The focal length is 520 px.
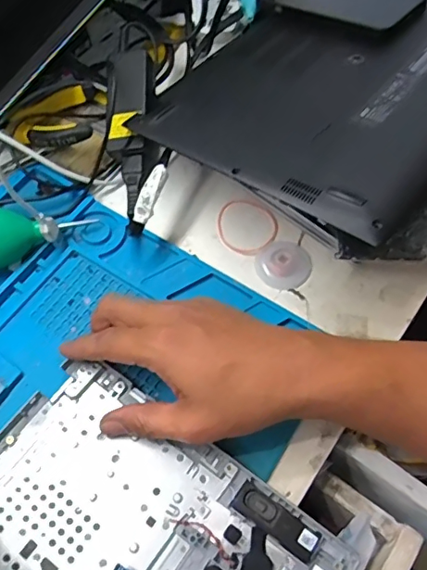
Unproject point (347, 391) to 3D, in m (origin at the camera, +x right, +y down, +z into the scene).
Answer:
(0.081, 0.065, 0.313)

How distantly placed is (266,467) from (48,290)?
0.718 feet

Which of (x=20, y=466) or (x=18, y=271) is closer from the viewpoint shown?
(x=20, y=466)

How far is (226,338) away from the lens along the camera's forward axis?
317 millimetres

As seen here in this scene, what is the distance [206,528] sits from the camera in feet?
1.07

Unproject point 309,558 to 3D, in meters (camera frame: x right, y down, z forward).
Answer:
(0.060, 0.170, 0.314)

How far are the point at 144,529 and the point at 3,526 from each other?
0.304 ft

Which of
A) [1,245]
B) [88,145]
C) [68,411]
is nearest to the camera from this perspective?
[68,411]

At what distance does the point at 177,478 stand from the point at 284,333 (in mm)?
122

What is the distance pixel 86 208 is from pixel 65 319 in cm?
10.5

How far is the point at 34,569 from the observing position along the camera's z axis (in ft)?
1.03

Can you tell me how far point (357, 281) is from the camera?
42.9cm

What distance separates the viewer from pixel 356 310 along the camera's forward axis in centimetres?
41.4

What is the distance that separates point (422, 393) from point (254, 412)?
0.10 metres

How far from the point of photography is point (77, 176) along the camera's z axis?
446 millimetres

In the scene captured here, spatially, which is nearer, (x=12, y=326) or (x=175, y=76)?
(x=12, y=326)

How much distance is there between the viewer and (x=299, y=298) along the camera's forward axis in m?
0.42

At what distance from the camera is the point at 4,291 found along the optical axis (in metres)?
0.41

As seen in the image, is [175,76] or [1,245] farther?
[175,76]

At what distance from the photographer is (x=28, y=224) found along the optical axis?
415mm

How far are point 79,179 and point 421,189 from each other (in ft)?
0.92

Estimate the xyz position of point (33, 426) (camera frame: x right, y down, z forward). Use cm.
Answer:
(-12.7, 10.1, 35.6)

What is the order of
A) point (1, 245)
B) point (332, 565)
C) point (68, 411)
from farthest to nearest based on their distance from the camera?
point (1, 245) → point (68, 411) → point (332, 565)
